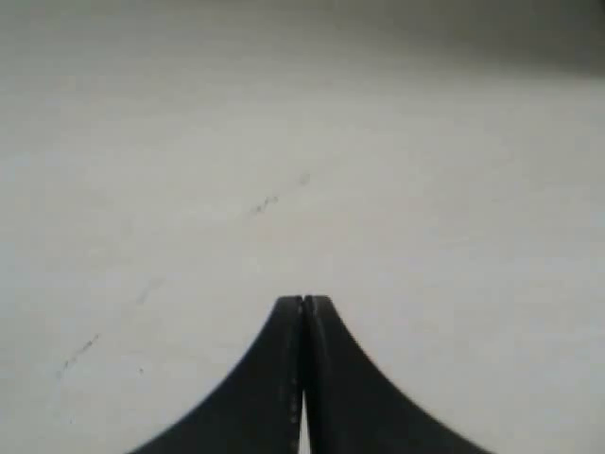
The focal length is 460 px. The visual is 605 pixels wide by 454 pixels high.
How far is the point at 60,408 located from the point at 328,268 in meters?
0.148

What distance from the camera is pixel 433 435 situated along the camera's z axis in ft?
0.204

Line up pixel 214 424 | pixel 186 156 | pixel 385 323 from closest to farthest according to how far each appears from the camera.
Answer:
pixel 214 424, pixel 385 323, pixel 186 156

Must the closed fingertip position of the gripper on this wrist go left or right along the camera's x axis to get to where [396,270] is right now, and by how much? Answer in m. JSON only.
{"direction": "right", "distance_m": 0.047}

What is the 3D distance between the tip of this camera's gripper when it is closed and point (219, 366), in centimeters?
12.7

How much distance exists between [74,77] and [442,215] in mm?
237

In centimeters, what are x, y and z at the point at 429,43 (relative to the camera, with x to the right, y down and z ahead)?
(7.7, -9.6, 27.9)

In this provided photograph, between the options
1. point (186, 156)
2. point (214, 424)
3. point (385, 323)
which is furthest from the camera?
point (186, 156)

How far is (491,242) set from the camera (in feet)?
0.778

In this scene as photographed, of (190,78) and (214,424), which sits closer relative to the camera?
(214,424)

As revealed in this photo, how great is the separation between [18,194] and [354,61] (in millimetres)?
210

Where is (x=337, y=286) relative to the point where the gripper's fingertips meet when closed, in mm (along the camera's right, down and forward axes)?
(17, 9, 117)

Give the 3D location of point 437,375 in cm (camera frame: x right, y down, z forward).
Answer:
(6.4, 8.0, 22.0)

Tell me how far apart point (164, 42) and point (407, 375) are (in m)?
0.241

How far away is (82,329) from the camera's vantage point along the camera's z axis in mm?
242

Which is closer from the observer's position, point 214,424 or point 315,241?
point 214,424

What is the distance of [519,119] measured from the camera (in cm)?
25.8

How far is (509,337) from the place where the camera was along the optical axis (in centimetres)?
22.2

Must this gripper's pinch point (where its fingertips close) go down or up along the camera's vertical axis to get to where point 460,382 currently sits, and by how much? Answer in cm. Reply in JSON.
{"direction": "down", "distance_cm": 5.0}

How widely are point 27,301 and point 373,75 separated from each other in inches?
8.99

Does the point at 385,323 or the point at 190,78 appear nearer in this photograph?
the point at 385,323

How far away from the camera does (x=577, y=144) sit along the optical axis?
0.820 feet

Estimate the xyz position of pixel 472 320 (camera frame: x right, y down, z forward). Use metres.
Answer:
(0.083, 0.055, 0.226)

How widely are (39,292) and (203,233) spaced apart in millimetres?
92

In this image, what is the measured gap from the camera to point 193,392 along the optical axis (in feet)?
0.746

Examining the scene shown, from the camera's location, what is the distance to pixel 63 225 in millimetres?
261

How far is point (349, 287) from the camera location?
0.775ft
